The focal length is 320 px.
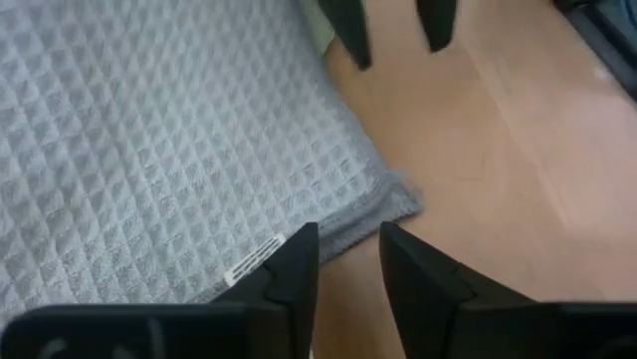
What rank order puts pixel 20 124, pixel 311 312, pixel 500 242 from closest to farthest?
pixel 311 312 → pixel 500 242 → pixel 20 124

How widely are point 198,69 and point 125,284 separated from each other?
9.8 centimetres

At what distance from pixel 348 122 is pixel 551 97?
0.274 ft

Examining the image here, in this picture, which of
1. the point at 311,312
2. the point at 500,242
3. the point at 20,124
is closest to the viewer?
the point at 311,312

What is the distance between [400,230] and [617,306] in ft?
0.207

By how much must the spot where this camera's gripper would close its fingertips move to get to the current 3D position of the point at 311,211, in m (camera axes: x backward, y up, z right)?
(-0.018, 0.008, -0.014)

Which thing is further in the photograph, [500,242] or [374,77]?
[374,77]

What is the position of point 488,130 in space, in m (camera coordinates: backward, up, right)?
(-0.130, 0.021, 0.067)

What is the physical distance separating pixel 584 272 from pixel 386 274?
6.6cm

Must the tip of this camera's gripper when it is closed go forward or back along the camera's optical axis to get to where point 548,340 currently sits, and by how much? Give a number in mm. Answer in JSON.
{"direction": "back", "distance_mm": 72}

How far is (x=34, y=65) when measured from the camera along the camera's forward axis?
145 mm

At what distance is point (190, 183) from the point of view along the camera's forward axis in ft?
0.450

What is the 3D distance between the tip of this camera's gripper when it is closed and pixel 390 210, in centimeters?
2.3

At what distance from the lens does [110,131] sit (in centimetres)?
14.4

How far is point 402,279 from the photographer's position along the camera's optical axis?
84 millimetres

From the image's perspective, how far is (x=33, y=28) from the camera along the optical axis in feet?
0.486

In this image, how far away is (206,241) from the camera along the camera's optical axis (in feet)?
0.423

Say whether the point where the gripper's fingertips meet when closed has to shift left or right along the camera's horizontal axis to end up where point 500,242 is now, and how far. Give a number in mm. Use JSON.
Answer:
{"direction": "right", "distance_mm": 52}

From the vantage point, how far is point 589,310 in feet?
0.115

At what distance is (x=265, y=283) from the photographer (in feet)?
0.212

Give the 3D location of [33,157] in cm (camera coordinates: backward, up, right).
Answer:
(-13.6, 1.1, -12.3)

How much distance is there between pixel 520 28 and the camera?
0.148m

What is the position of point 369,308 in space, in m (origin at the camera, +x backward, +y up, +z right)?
(-0.110, -0.043, 0.017)

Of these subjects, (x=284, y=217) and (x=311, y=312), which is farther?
(x=284, y=217)

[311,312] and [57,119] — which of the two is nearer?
[311,312]

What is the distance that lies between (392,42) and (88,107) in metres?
0.146

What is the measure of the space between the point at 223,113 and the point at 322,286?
8.7 cm
